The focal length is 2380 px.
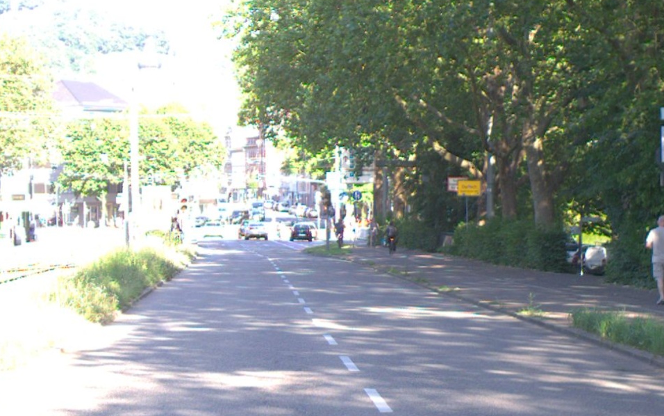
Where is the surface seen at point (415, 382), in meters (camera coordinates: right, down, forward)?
(0.88, 1.83, 25.23)

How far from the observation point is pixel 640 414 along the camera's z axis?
21038 mm

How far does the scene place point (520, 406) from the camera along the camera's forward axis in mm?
21940

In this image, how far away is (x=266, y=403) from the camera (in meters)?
21.7

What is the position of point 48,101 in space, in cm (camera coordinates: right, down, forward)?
(-314, -117, 2638)

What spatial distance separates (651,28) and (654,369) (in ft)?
105

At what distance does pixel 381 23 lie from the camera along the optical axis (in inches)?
2682

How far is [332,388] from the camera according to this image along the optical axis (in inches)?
941

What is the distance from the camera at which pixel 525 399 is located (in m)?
22.8

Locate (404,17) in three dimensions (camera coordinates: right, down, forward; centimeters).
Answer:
(209, -546, 6877)

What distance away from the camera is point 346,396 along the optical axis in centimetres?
2287

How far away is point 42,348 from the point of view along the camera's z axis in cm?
2611

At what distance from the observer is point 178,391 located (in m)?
22.9
